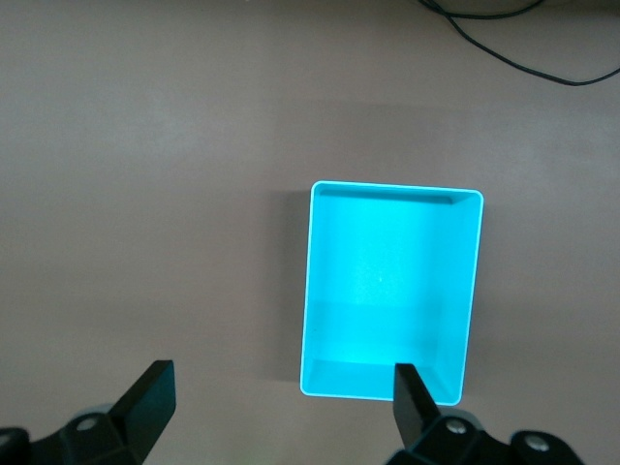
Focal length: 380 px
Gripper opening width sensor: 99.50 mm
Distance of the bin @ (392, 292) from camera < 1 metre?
Yes
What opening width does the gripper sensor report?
The gripper sensor reports an opening width of 99.50 mm.
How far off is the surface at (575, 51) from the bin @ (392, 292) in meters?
0.481
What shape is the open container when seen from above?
Rectangle with rounded corners
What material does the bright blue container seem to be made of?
Smooth plastic
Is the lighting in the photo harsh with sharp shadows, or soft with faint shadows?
The lighting is soft, with only faint, blurry shadows.
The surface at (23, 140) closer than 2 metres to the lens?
Yes
